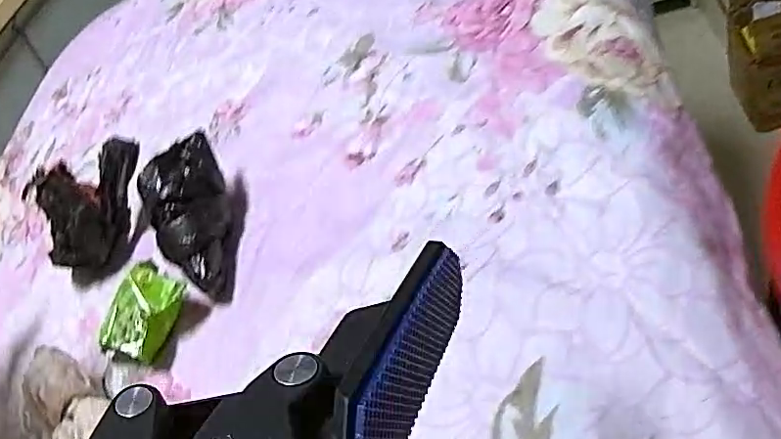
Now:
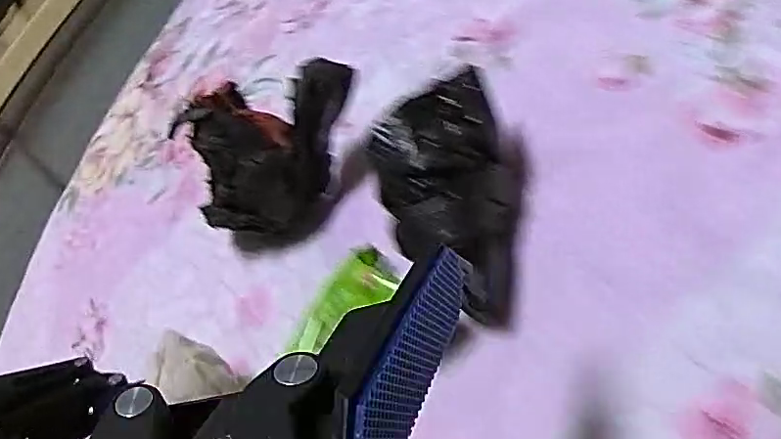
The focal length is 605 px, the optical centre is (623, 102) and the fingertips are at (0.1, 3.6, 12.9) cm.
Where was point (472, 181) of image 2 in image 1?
[203, 205]
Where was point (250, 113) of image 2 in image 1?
[76, 185]
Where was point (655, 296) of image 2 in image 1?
[305, 267]
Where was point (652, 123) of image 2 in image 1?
[319, 156]
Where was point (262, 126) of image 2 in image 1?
[84, 191]
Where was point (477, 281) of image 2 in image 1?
[206, 269]
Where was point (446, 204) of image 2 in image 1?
[186, 221]
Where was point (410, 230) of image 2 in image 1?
[166, 241]
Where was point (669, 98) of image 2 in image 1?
[331, 138]
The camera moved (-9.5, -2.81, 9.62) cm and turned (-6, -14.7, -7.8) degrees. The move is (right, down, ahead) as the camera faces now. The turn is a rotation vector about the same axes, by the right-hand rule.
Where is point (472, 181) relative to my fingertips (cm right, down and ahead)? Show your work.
Same point in image 1: (203, 205)
Lens distortion: too large to triangulate
Estimated depth ≈ 19.8 cm
Right of the camera ≈ -5.1 cm
Down from the camera ≈ 2.7 cm
Offset = (right, down, depth) - fingertips = (-5.1, 2.7, 19.8) - (0.1, 3.6, 12.9) = (-5.2, -0.9, 6.9) cm
Between the fingers? no
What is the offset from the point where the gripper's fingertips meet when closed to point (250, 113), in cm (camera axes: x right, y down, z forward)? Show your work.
Same point in image 1: (76, 185)
Lens distortion: too large to triangulate
Estimated depth ≈ 22.9 cm
Right of the camera ≈ -16.4 cm
Down from the camera ≈ 0.5 cm
Offset = (right, down, depth) - fingertips = (-16.4, 0.5, 22.9) - (0.1, 3.6, 12.9) = (-16.5, -3.1, 10.0) cm
Between the fingers? no
